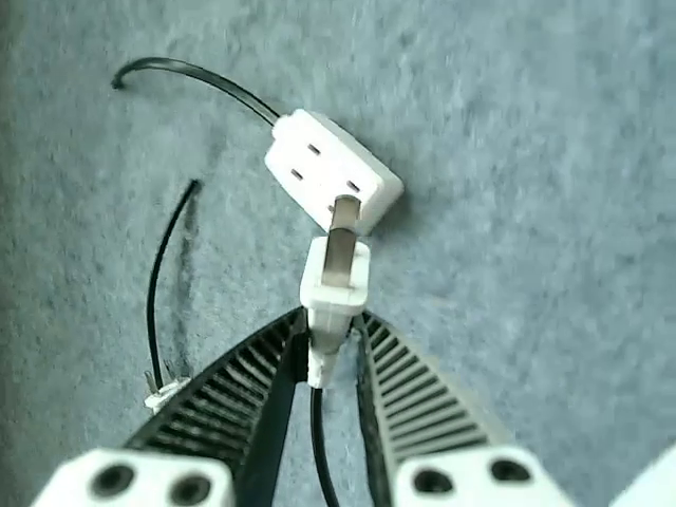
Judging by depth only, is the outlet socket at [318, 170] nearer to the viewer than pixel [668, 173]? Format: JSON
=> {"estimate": false}
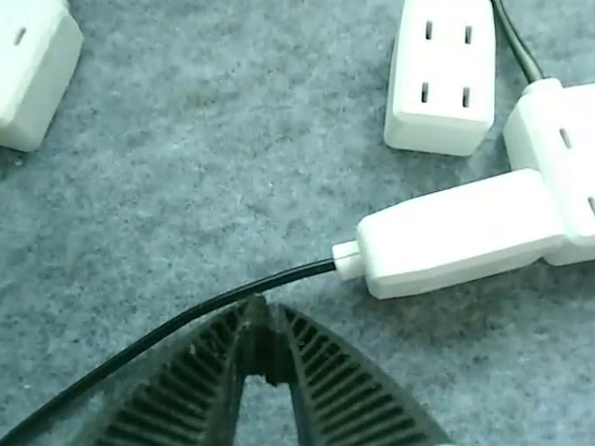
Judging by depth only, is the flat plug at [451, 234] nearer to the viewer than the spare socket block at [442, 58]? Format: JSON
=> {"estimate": true}
